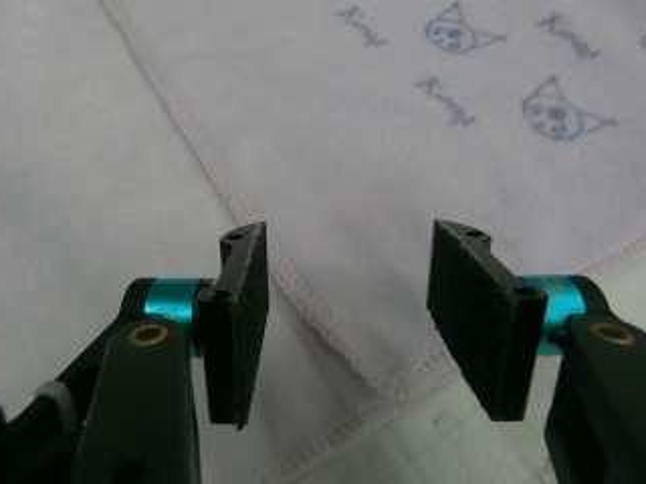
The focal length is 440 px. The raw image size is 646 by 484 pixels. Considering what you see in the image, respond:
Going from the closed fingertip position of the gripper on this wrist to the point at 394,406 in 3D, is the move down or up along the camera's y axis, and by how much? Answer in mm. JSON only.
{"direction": "down", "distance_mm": 36}

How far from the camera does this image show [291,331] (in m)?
0.127

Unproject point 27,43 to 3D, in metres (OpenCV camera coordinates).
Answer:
(-0.131, -0.088, 0.187)

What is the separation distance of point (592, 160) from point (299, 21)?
0.128 m

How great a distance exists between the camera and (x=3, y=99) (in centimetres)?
17.0

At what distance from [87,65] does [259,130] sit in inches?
3.27

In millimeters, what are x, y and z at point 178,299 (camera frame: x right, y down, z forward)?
(-26, 10, 78)

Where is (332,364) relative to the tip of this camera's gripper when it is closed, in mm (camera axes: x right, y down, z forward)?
(-1, 26, 10)

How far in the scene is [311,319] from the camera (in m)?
0.129

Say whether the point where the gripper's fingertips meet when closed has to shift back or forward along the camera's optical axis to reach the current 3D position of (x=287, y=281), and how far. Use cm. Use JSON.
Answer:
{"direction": "forward", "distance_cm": 2.2}

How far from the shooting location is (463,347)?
0.085 metres

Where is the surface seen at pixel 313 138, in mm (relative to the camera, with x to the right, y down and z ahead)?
(-4, -38, 161)

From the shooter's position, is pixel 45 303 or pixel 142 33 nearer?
pixel 45 303

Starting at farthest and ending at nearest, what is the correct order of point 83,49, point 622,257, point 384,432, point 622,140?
point 83,49
point 622,140
point 622,257
point 384,432

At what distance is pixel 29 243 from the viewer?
0.458ft

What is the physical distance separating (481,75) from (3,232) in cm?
18.3

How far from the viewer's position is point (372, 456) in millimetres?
112

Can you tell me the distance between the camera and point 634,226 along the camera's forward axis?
14.3 cm

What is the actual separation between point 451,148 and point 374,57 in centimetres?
5.3

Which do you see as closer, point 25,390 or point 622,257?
point 25,390

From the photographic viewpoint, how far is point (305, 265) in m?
0.137

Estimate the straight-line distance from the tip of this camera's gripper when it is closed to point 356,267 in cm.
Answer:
2.5

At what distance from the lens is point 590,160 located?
0.155 m

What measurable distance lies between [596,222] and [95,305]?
0.159 meters

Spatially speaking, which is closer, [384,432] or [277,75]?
[384,432]

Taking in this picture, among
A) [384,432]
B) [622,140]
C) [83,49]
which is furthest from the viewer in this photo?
[83,49]

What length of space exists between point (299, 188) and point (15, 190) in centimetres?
10.1
